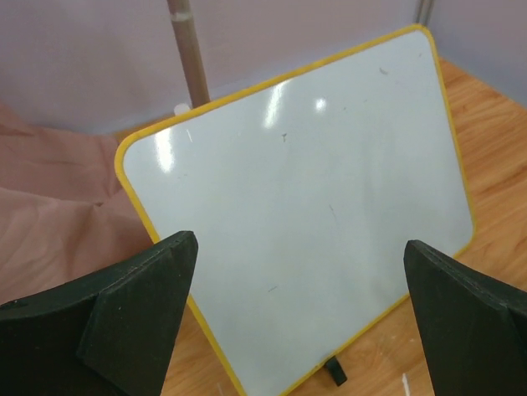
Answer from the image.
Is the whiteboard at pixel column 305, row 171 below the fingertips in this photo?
Nope.
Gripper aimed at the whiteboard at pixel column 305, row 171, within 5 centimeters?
Nope.
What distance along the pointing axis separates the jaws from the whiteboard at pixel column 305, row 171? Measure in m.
0.153 meters.
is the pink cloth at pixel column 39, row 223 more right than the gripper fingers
Nope.
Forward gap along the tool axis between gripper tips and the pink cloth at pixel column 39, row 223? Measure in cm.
5.7 centimeters.
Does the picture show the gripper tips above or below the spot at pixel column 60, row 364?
Above.
